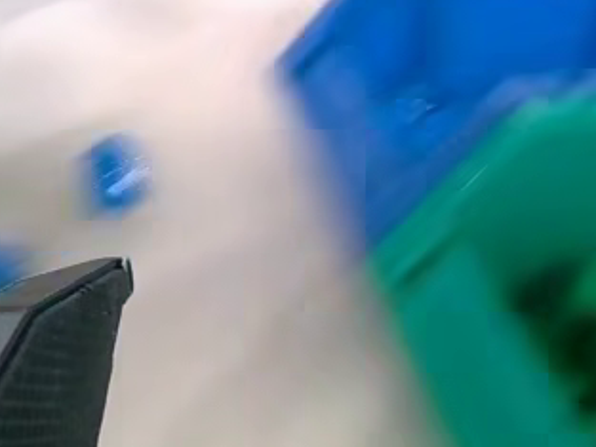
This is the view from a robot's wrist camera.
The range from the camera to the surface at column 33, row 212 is 0.277 meters.
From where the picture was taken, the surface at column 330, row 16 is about 0.289 meters away.
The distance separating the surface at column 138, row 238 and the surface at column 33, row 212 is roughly 0.041 meters.
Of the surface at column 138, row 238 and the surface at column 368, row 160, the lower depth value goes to the surface at column 368, row 160.
